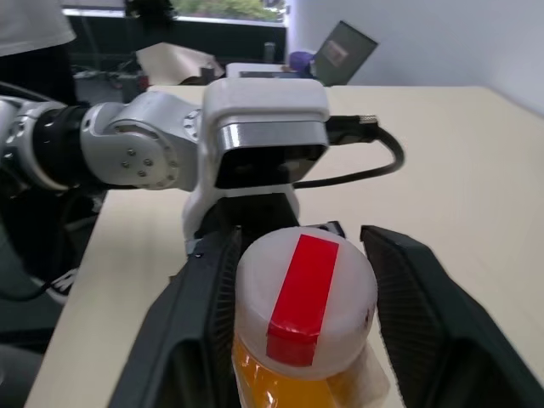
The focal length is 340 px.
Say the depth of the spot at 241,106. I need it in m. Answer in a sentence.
The spot at 241,106 lies at roughly 0.125 m from the camera.
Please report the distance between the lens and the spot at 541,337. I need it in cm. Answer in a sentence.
Looking through the camera, the spot at 541,337 is about 27.2 cm away.
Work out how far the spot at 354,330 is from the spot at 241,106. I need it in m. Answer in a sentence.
In the real scene, the spot at 354,330 and the spot at 241,106 are separated by 0.086 m, point to point.
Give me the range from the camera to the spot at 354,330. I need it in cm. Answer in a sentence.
Looking through the camera, the spot at 354,330 is about 8.1 cm away.
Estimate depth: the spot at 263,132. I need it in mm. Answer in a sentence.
The camera is separated from the spot at 263,132 by 126 mm.
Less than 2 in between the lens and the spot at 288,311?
no
